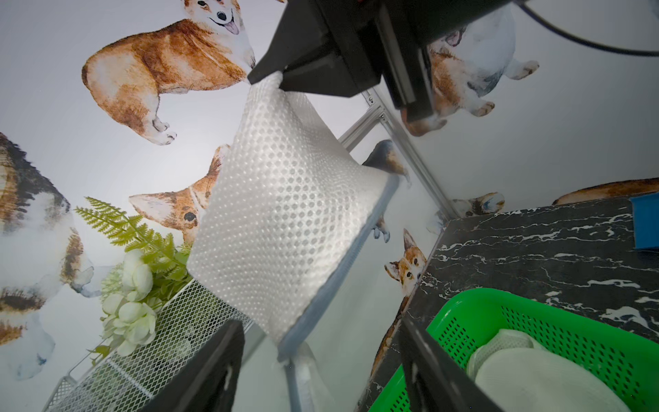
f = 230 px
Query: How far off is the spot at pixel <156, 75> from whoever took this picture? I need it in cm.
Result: The spot at pixel <156, 75> sits about 44.8 cm away.
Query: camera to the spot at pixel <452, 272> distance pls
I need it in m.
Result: 0.598 m.
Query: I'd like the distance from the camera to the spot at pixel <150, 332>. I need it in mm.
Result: Close to 254 mm.
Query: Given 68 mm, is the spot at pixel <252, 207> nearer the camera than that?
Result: No.
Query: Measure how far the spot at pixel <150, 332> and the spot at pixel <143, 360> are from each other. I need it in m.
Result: 0.038 m or so.
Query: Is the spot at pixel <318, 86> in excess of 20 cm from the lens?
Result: No.
